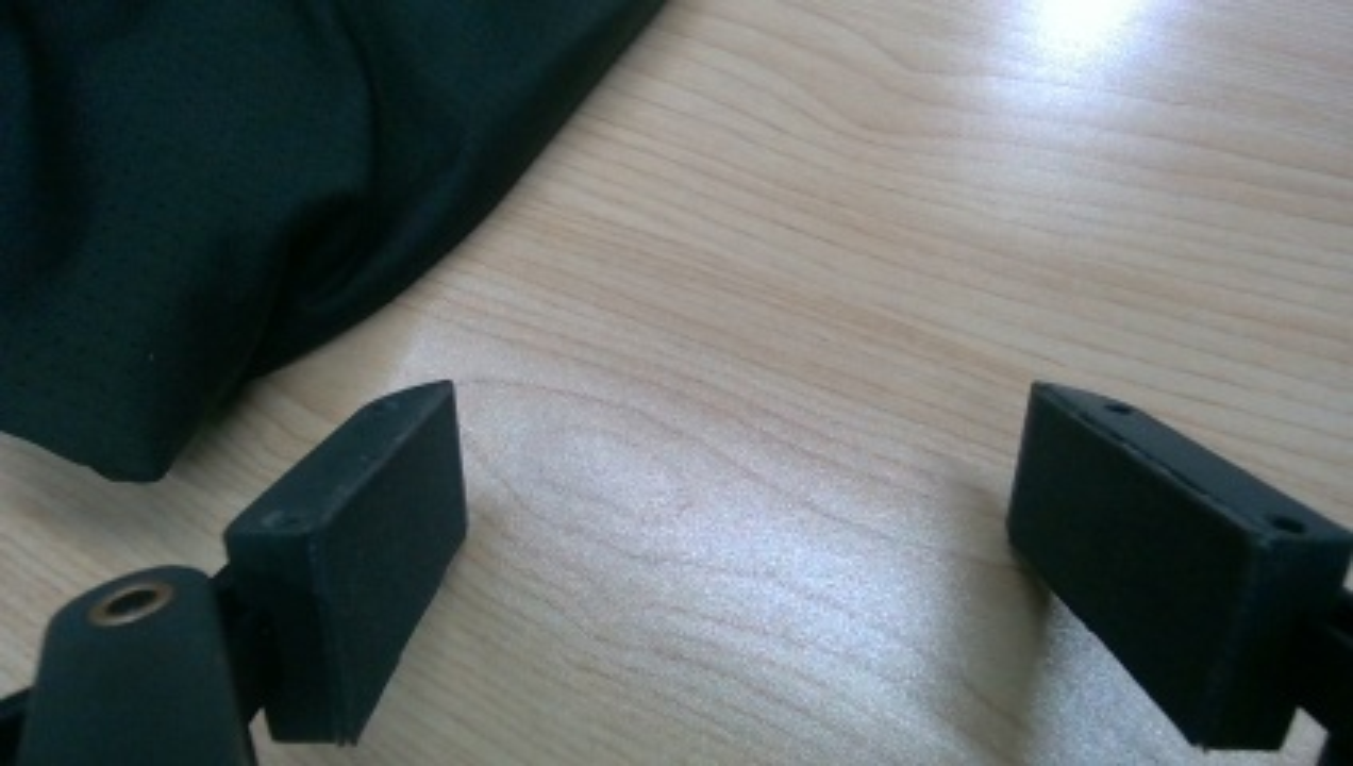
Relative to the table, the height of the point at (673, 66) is 0.00 meters.
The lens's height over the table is 0.10 meters.
